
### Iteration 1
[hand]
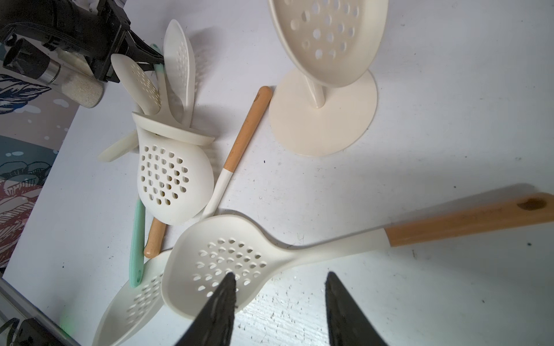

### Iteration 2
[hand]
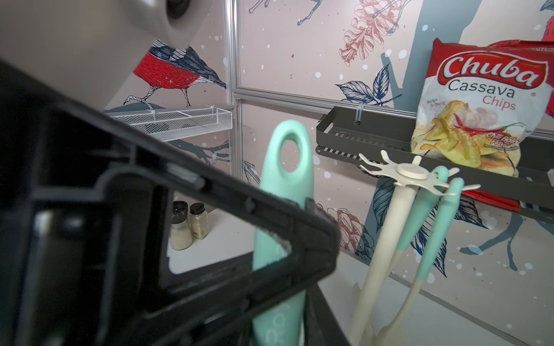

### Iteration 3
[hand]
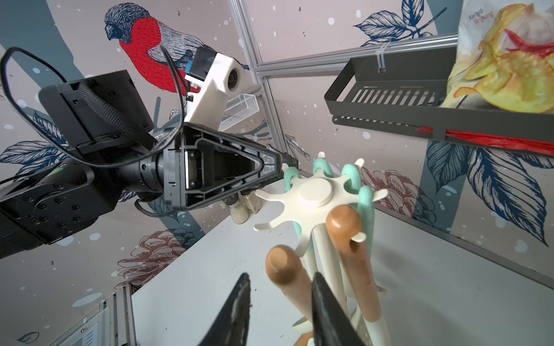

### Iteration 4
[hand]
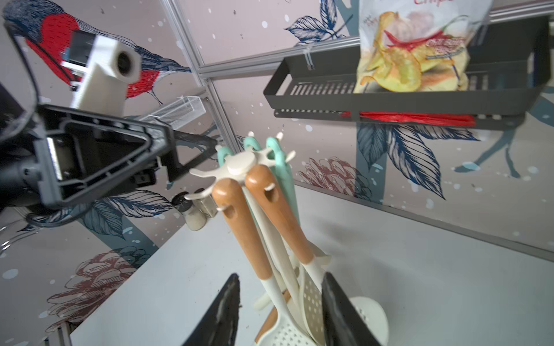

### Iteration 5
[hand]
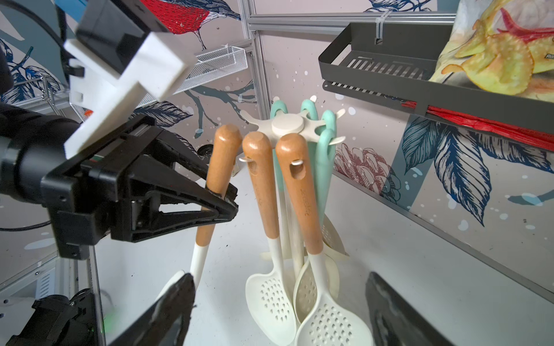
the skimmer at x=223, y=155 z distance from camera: 0.144 m
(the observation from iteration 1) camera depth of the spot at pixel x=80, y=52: 0.273 m
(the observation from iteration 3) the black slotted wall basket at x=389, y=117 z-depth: 0.313 m
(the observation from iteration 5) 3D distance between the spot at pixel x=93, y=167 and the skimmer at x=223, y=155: 0.075 m
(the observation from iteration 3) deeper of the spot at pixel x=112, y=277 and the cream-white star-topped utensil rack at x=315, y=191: the spot at pixel x=112, y=277
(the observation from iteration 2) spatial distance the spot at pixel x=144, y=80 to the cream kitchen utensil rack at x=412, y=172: 0.630 m
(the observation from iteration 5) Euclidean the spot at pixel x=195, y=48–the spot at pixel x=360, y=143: 0.590 m
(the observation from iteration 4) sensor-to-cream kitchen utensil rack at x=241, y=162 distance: 0.173 m
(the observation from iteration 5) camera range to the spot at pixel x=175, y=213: 0.160 m
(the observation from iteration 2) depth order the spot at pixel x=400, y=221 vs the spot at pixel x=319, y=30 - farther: the spot at pixel x=319, y=30
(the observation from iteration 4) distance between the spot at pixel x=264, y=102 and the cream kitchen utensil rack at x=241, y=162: 0.546 m
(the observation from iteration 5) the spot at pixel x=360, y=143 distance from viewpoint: 0.610 m
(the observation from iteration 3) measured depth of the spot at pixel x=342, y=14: 0.449 m
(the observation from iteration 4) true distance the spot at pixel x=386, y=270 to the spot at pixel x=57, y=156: 0.561 m
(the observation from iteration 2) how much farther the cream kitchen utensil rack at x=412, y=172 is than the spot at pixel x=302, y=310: 0.114 m
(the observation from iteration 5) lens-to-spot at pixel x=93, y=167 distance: 0.112 m
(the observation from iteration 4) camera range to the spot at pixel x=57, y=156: 0.129 m
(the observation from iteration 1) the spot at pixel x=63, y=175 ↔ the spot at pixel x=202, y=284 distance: 0.463 m
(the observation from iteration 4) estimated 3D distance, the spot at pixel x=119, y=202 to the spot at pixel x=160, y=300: 0.311 m
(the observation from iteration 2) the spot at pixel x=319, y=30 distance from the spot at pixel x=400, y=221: 0.525 m
